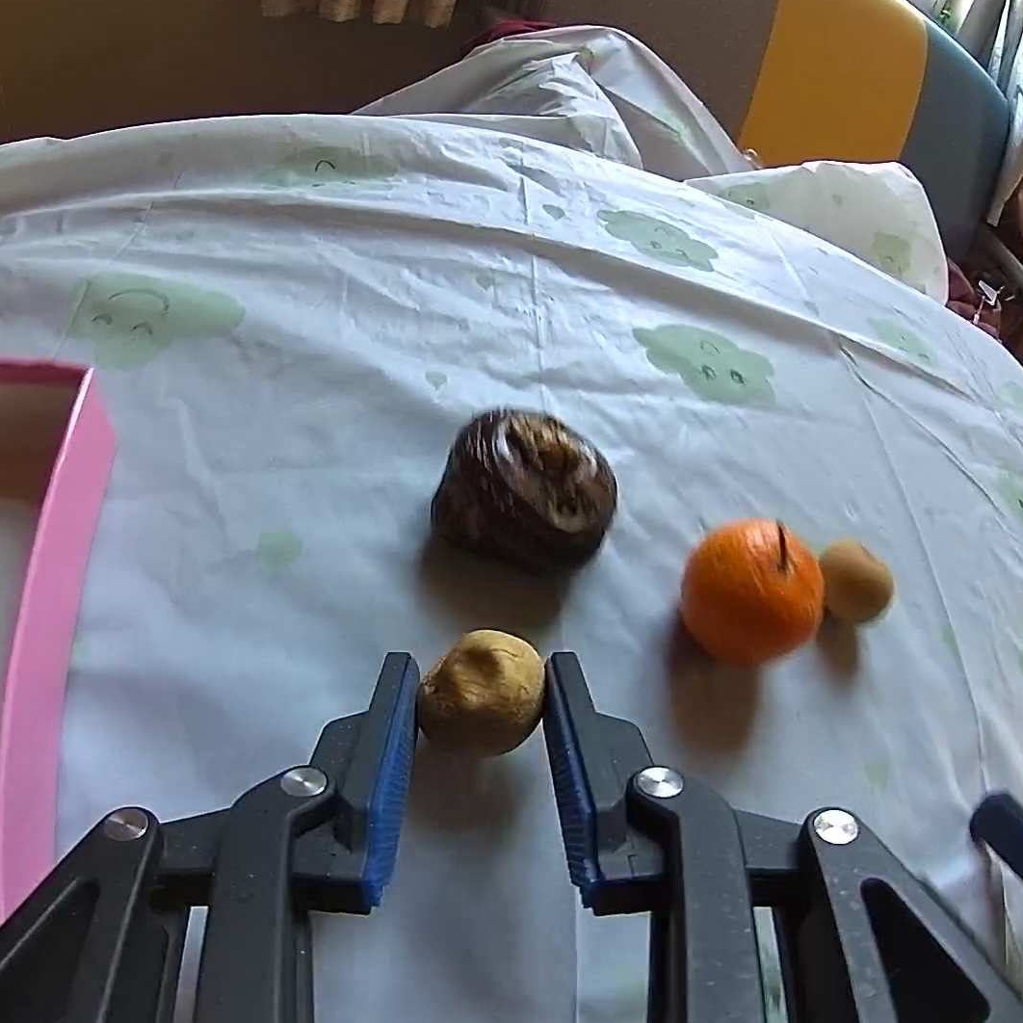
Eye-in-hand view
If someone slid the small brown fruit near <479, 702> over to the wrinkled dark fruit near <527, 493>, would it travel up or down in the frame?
Up.
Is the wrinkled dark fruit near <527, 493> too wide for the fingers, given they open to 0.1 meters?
Nope.
